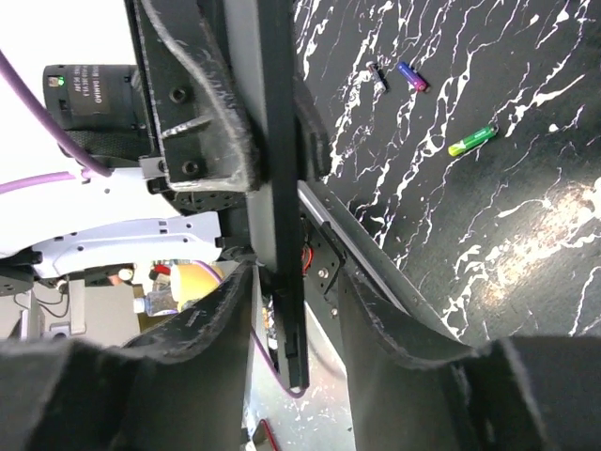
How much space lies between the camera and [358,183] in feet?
1.533

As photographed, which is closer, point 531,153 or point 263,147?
point 263,147

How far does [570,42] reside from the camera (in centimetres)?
27.0

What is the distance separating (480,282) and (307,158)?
289 mm

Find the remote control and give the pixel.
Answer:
(283, 188)

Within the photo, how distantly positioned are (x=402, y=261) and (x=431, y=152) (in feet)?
0.397

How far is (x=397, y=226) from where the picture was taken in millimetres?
413

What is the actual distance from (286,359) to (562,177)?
0.859 ft

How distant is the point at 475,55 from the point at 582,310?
232 mm

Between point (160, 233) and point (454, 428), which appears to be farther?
point (160, 233)

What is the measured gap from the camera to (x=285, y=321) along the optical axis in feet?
0.411

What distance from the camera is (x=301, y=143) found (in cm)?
10.1

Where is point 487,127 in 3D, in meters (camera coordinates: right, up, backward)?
(0.159, 0.088, -0.316)

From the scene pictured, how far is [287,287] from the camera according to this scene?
0.120 metres

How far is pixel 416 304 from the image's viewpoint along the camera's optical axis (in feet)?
1.295

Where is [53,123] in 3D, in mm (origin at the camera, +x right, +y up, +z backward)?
(-135, 57, -196)

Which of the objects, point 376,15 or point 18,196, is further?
point 376,15

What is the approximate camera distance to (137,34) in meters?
0.156
